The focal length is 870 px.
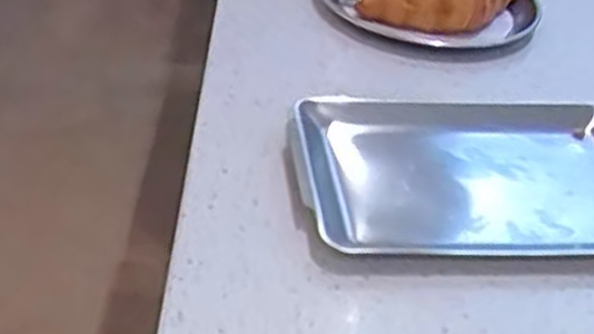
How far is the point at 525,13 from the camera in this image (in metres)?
0.652

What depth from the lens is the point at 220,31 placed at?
0.597 m

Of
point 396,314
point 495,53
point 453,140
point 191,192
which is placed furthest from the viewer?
point 495,53

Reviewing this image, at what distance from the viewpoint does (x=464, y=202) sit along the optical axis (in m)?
0.476

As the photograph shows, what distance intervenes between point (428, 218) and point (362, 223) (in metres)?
0.036

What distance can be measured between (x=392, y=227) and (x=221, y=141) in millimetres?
108

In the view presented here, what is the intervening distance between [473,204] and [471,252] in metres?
0.043

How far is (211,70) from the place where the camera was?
0.557m

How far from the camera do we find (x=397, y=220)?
1.532ft

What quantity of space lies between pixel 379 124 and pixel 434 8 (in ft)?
0.475

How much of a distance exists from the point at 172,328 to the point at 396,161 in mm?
179

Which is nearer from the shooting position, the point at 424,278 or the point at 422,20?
the point at 424,278

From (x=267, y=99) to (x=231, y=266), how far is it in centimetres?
14.6

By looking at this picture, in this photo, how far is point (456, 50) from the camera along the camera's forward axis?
1.970 ft

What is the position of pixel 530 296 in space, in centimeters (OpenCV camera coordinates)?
(11.3, 6.3, 42.7)

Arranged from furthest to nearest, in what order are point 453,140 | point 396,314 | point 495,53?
point 495,53, point 453,140, point 396,314

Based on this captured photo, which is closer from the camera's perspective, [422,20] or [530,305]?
[530,305]

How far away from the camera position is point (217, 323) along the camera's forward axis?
38.7 centimetres

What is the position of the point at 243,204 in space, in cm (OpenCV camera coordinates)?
(-2.8, 1.9, 45.3)

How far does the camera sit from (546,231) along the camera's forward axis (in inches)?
18.27

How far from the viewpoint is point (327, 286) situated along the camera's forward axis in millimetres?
416

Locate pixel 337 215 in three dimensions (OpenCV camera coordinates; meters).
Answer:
(0.021, 0.025, 0.452)

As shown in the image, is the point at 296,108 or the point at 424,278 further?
the point at 296,108
